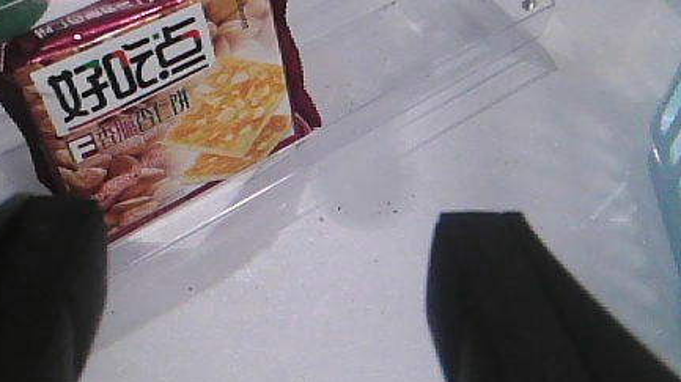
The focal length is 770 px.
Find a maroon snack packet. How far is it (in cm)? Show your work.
Position in the image: (147, 96)
Edge pixels: (32, 154), (287, 27)
Size in pixels = sqrt((287 - 32)**2 + (154 - 27)**2) = 285 px
True size ~ 13.3 cm
Depth = focal length * true size / size in pixels = 770 * 13.3 / 285 = 35.9 cm
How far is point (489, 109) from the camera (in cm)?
46.5
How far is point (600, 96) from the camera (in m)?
0.47
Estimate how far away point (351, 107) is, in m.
0.46
